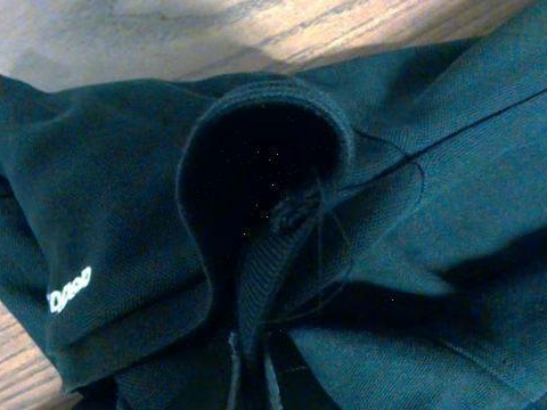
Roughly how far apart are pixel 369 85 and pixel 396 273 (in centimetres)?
7.9

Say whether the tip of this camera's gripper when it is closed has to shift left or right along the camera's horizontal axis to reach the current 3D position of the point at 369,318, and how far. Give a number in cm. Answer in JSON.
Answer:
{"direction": "right", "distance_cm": 4.5}

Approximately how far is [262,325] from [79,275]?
2.55 inches

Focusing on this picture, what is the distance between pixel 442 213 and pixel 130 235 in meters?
0.123

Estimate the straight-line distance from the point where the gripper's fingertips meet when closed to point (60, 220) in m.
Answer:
0.073

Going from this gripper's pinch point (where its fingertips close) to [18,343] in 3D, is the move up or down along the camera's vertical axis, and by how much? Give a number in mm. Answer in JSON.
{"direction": "down", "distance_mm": 27}

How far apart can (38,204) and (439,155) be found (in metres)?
0.143

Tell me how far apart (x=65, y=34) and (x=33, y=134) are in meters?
0.060

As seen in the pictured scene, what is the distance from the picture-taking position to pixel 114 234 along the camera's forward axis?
11.5 cm

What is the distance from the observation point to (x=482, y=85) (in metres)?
0.143

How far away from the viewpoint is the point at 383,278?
6.18 inches

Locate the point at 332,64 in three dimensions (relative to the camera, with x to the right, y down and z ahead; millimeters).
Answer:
(25, -59, 157)

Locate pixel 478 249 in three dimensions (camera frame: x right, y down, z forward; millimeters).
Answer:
(87, 19, 162)

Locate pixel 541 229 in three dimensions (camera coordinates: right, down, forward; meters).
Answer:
(0.114, 0.010, 0.163)

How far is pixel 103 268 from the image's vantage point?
0.113m

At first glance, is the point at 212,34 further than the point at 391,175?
Yes

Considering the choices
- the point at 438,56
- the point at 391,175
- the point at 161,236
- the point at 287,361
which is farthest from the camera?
the point at 438,56

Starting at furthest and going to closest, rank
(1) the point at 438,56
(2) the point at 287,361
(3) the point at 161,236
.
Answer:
(1) the point at 438,56, (3) the point at 161,236, (2) the point at 287,361

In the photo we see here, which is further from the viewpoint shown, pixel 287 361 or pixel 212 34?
pixel 212 34

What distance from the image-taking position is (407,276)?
0.520 feet

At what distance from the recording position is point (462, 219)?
0.523ft

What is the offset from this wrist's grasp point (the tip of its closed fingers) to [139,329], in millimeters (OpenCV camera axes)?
(-36, 5, 19)

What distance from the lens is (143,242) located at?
0.115 m

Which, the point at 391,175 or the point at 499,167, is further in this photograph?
the point at 499,167

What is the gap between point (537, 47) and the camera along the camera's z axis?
146mm

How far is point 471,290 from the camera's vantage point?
0.517ft

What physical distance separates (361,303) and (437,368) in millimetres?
34
